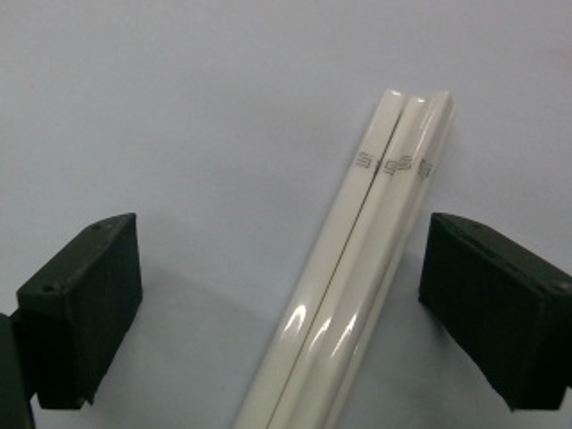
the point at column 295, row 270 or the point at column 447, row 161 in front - The point at column 295, row 270
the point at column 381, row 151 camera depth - 121 mm
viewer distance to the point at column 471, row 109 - 141 mm
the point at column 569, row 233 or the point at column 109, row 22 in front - The point at column 569, row 233
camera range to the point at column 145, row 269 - 104 mm
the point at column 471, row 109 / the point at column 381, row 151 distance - 44 mm
